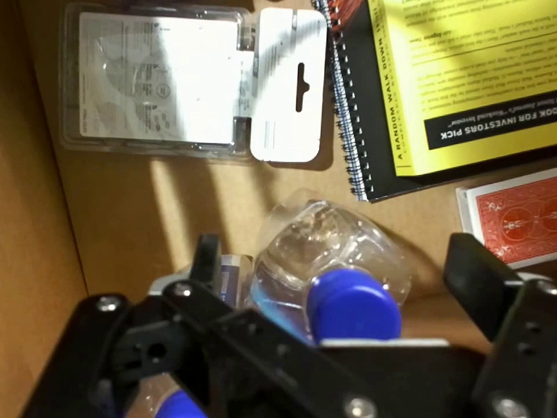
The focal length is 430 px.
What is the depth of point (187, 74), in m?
0.283
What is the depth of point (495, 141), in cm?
27.3
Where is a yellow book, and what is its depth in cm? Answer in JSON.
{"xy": [498, 63], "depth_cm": 26.8}
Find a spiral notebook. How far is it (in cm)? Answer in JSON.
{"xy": [360, 145], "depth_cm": 30.2}
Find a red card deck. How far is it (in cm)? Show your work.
Location: (535, 212)
Edge pixels: (524, 175), (544, 261)
Size in pixels = √((544 - 524)² + (261 - 175)²) = 88 px
Real size ≈ 6.5 cm
Depth = focal length × real size / size in pixels = 430 × 6.5 / 88 = 31.8 cm
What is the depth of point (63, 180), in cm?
30.9
